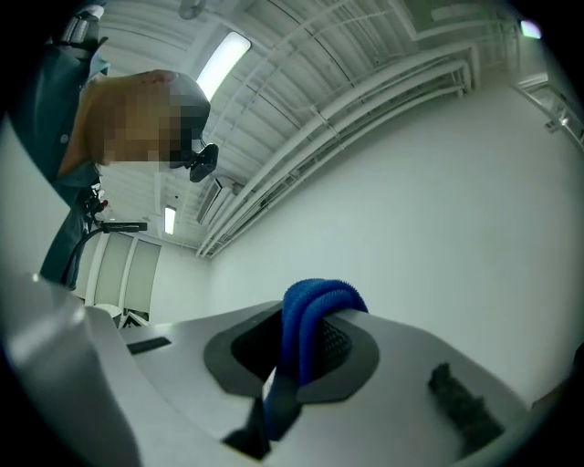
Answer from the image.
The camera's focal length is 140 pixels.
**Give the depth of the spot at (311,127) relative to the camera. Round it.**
Approximately 98 cm.

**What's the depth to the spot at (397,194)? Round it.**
Approximately 84 cm.

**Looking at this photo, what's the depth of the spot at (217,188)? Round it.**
Approximately 167 cm.

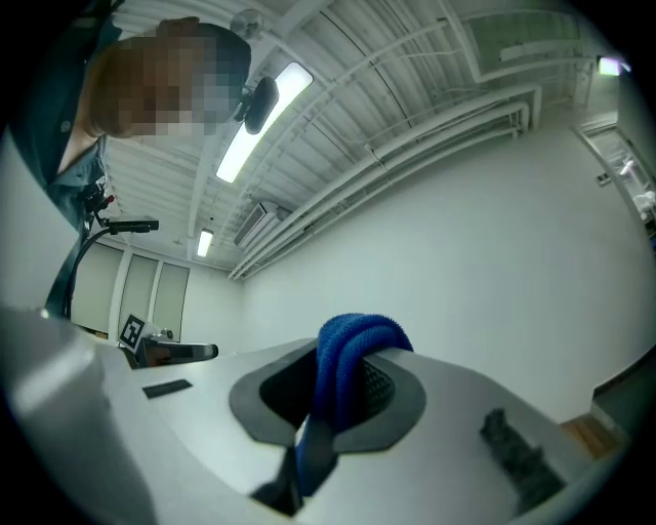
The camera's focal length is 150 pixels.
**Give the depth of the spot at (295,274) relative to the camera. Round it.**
Approximately 241 cm.

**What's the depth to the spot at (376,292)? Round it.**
Approximately 140 cm.

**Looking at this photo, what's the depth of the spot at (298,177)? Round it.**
Approximately 172 cm.

